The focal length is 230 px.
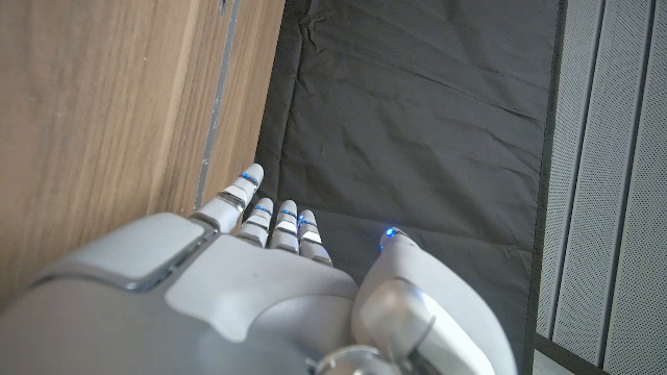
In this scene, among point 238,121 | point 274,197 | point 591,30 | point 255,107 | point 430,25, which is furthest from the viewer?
point 591,30

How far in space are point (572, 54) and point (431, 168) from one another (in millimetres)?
1243

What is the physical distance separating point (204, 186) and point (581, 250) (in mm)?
1637

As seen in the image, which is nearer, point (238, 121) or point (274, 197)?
point (238, 121)

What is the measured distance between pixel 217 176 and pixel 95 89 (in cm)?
19.8

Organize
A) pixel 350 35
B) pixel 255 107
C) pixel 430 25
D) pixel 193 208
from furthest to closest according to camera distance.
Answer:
pixel 430 25
pixel 350 35
pixel 255 107
pixel 193 208

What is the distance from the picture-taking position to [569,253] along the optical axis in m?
1.166

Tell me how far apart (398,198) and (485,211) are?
260 mm

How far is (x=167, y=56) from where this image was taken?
0.522 ft

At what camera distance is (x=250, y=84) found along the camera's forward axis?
0.377 metres

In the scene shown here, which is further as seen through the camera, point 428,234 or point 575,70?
point 575,70

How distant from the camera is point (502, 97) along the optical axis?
2.194ft

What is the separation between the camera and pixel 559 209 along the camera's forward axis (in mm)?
1224

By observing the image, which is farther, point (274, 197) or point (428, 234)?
point (428, 234)

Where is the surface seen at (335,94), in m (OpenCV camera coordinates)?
(0.015, -0.227, 0.572)

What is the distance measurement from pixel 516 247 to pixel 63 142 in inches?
34.04

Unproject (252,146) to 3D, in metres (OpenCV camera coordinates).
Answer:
(-0.156, -0.088, 0.472)

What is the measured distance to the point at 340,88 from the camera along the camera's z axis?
1.886 ft

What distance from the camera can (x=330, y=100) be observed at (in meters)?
0.569

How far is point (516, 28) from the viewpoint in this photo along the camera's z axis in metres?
0.690

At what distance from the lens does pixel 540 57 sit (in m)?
0.702

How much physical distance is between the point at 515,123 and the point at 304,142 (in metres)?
0.617

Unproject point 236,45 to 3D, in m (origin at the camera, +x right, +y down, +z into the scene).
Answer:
(-0.113, -0.166, 0.281)
